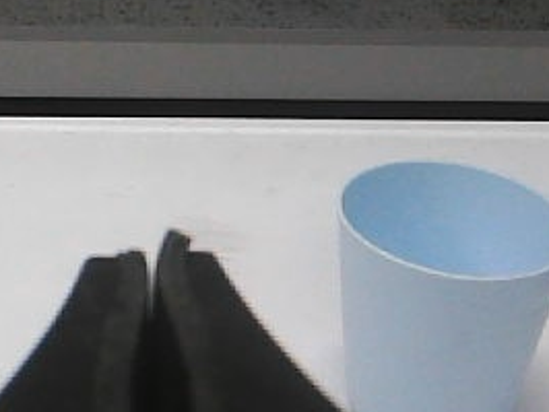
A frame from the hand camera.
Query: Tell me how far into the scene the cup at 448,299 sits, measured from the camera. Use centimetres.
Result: 33.1
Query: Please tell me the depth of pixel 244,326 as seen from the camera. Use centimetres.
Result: 10.3
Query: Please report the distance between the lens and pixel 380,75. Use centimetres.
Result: 59.7
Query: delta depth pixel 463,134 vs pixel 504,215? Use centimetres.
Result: 20.7
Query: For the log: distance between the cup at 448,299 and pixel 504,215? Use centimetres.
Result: 6.6
